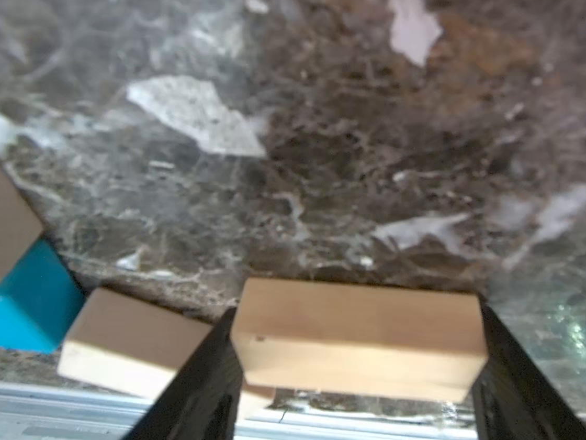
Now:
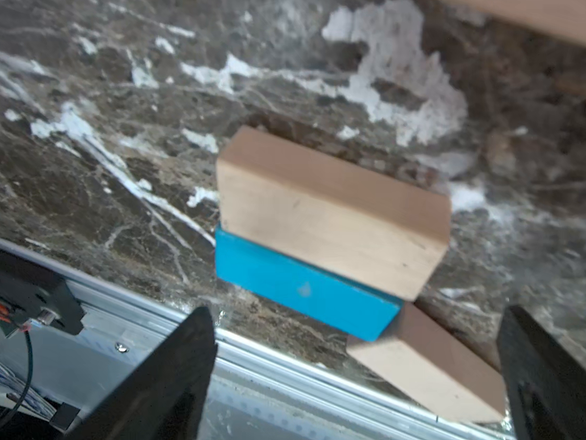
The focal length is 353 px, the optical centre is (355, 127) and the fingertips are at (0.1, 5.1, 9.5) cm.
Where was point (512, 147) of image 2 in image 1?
out of view
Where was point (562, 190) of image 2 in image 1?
[53, 73]
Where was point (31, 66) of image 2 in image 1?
out of view
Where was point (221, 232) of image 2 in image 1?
out of view
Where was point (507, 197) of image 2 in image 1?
[20, 107]
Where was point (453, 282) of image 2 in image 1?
[114, 249]
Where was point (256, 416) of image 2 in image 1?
out of view
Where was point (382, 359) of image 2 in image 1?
[86, 369]
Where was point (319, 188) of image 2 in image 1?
out of view
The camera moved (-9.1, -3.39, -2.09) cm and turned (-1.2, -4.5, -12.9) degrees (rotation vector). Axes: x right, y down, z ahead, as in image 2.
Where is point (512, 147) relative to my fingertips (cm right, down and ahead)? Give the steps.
Match in image 1: out of view, so can't triangulate
Depth ≈ 8.0 cm
Right of the camera = (x - centre x) * depth / focal length = (512 - 355) * 8.0 / 353 = 3.6 cm
Down from the camera = (y - centre y) * depth / focal length = (147 - 127) * 8.0 / 353 = 0.5 cm
From the fingertips = (right, down, depth) - fingertips = (3.6, 0.5, 8.0) - (0.1, 5.1, 9.5) = (3.5, -4.6, -1.5) cm
Between the fingers? no
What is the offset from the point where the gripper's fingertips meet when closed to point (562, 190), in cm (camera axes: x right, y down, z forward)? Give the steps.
Match in image 1: (53, 73)
Lens distortion: small
With the camera's turn undone = (53, 73) rotated by (1.2, 4.5, 12.9) degrees = (115, 9)
Parallax in x = 115 - 562 = -447 px
Pixels from centre = 115 - 355 = -240 px
Depth = (focal length * move right - pixels from centre * move ahead) / parallax = (353 * (-9.1) - (-240) * (-2.09)) / (-447) = (-3212.3 - 501.6) / (-447) = -3713.9 / (-447) = 8.3 cm
Right of the camera = (x - centre x) * depth / focal length = (562 - 355) * 8.3 / 353 = 4.9 cm
Down from the camera = (y - centre y) * depth / focal length = (190 - 127) * 8.3 / 353 = 1.5 cm
From the fingertips = (right, down, depth) - fingertips = (4.9, 1.5, 8.3) - (0.1, 5.1, 9.5) = (4.8, -3.6, -1.2) cm
Between the fingers? no
